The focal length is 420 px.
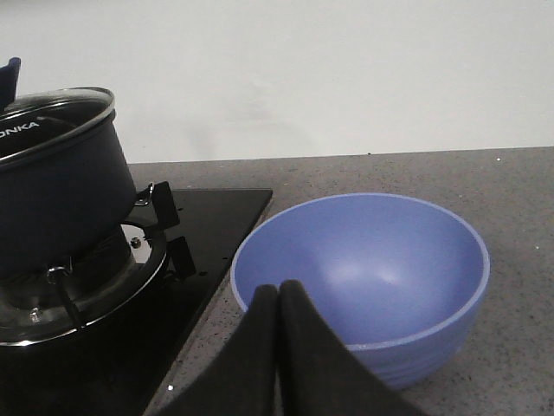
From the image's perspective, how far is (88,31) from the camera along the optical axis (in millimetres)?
574

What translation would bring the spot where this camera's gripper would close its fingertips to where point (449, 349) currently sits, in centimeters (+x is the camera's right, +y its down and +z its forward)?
(8.1, 4.1, 8.9)

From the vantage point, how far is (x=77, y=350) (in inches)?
12.55

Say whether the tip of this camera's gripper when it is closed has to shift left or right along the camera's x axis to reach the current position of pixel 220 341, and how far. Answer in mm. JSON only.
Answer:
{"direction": "left", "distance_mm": 44}

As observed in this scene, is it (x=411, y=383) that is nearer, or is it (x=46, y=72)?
(x=411, y=383)

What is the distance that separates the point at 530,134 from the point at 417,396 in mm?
386

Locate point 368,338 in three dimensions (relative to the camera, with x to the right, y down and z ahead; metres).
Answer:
(0.058, 0.092, 0.280)

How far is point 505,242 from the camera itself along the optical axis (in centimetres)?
35.6

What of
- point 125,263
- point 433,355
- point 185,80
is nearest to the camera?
point 433,355

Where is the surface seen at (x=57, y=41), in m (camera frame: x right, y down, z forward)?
(-0.309, -0.219, 0.593)

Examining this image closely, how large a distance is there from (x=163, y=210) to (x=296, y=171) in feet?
0.624

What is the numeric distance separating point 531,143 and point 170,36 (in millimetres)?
466

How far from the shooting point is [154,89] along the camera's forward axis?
1.948 feet

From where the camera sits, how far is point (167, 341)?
12.29 inches

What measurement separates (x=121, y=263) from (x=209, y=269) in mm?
78

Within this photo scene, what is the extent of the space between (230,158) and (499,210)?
361 millimetres

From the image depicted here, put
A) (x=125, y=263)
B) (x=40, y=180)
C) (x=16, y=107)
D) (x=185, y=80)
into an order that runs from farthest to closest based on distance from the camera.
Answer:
(x=185, y=80)
(x=125, y=263)
(x=16, y=107)
(x=40, y=180)

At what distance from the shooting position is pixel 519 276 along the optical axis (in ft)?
1.047

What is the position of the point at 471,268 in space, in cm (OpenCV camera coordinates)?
(10.9, 3.9, 24.4)

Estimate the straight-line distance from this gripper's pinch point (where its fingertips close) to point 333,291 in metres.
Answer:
0.207

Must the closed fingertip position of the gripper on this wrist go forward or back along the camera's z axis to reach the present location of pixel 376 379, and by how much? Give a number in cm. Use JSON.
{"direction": "back", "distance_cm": 4.7}

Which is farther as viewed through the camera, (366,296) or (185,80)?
(185,80)

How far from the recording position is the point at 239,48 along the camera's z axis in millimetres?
536

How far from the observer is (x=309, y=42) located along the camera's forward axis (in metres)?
0.512

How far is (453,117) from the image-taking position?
51.4 cm

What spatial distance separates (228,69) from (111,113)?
24.3cm

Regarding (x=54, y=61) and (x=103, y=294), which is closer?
(x=103, y=294)
